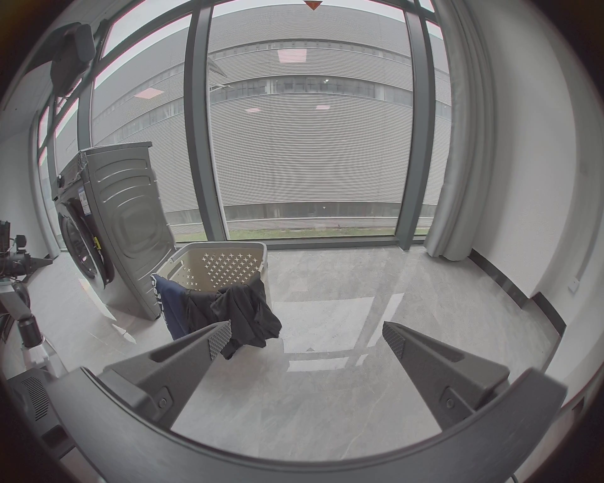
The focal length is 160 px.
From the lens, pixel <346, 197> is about 1152mm away.
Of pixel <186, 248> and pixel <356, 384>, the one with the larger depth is pixel <186, 248>.
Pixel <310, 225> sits 1252mm from the camera.
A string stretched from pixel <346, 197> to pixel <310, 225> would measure 349mm.
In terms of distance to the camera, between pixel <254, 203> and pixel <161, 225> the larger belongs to pixel <254, 203>.
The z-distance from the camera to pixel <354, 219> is 1235mm.
